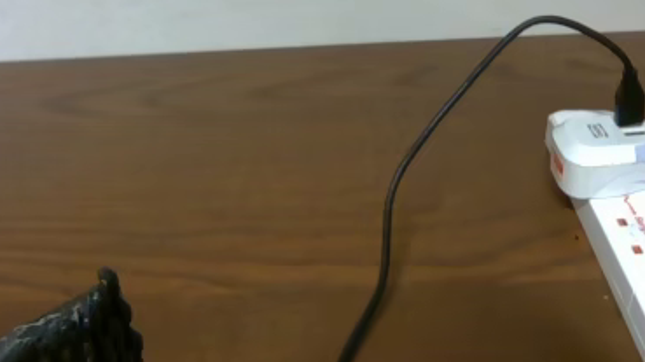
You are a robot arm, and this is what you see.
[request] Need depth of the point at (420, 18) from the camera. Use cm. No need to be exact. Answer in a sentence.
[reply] Along the camera's viewing axis, the point at (420, 18) is 58 cm out.
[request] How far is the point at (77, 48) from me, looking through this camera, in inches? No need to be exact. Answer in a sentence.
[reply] The distance from the camera to the point at (77, 48) is 25 in.
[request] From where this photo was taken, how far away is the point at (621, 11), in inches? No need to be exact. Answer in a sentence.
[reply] The point at (621, 11) sits 22 in from the camera.
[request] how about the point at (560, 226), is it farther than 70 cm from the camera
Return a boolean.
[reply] False
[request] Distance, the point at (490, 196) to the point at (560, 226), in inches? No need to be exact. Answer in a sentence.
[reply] The real-world distance between the point at (490, 196) and the point at (560, 226) is approximately 2 in.
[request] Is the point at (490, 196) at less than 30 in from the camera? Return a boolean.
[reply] True
